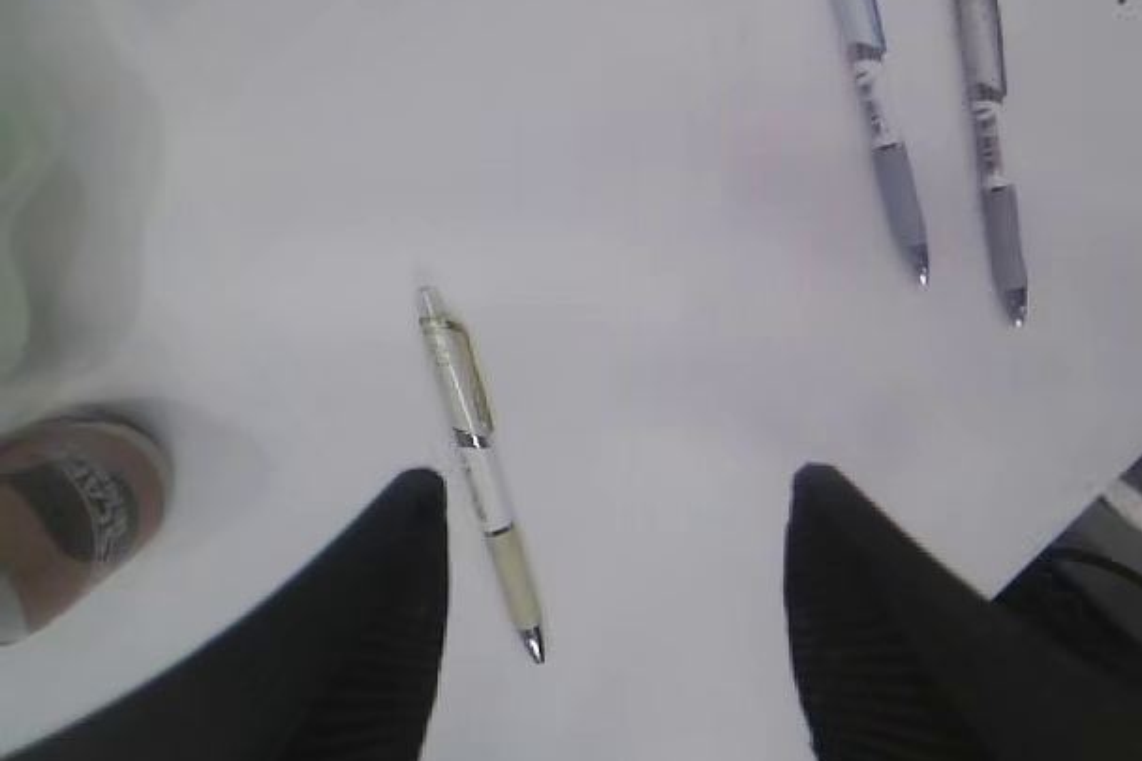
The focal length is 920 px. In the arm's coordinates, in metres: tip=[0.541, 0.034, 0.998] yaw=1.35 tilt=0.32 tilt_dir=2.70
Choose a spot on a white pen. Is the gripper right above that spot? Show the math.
White pen: at (979, 19)
Where the gripper would land: (566, 338)
Offset right in the image ≈ 0.155 m
Offset up in the image ≈ 0.121 m
Image right, in the arm's axes = (cos(yaw), sin(yaw)) = (cos(1.35), sin(1.35)) = (0.219, 0.976)
Image up, in the arm's axes = (-sin(yaw), cos(yaw)) = (-0.976, 0.219)
Move = offset right · image right + offset up · image up = 0.155 · (0.219, 0.976) + 0.121 · (-0.976, 0.219) = (-0.084, 0.178) m
New position = tip + move = (0.541, 0.034) + (-0.084, 0.178) = (0.457, 0.212) m
Distance to move = √((-0.084)² + 0.178²) = 0.197 m
Lined up (within 0.02 m)? 0.197 ≥ 0.02, so no
